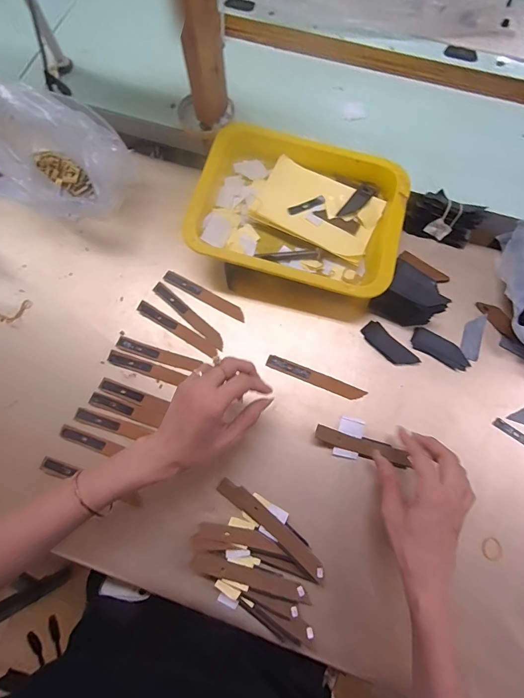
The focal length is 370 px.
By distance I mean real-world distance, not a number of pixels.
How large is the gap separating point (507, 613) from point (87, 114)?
743 millimetres

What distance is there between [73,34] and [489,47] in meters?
0.60

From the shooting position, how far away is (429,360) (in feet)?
1.49

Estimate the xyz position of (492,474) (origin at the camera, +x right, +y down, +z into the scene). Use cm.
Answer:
(26.4, 14.3, 41.8)

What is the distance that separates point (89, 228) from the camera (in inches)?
20.13

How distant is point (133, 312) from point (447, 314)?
16.15 inches

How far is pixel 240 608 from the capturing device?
383mm

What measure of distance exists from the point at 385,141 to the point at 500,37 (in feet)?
0.67

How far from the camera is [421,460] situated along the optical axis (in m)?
0.36

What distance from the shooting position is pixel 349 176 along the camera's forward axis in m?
0.49

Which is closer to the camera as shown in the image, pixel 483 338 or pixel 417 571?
pixel 417 571

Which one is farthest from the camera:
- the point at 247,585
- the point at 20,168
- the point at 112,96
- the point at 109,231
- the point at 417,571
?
the point at 112,96

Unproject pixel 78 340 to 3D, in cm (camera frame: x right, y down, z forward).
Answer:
(-23.3, -1.1, 46.5)

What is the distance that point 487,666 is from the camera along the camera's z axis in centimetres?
36.8

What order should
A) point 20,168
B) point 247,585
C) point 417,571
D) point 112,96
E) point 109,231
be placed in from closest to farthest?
1. point 417,571
2. point 247,585
3. point 20,168
4. point 109,231
5. point 112,96

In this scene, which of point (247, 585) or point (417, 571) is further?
point (247, 585)

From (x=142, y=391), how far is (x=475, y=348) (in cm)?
41.9

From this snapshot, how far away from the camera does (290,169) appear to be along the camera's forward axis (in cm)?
49.4

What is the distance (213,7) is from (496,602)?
0.71 m

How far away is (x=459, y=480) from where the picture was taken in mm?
361

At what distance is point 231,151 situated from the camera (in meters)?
0.47

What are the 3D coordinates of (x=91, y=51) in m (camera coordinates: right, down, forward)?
(-0.265, -0.464, 0.565)
